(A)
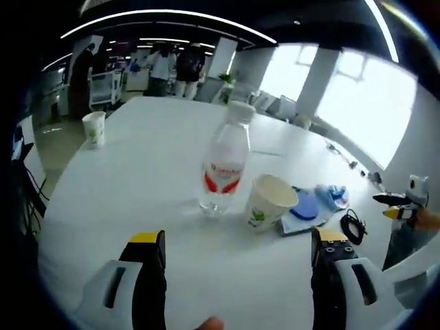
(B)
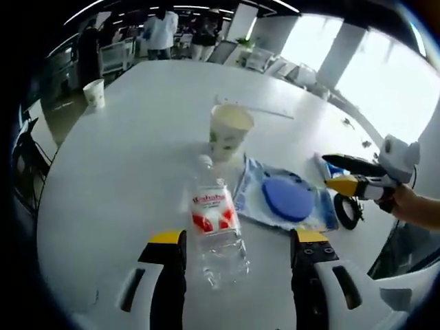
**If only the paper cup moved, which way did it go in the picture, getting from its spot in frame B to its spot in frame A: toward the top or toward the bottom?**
toward the bottom

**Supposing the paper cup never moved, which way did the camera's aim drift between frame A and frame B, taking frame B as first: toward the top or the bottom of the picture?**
the top

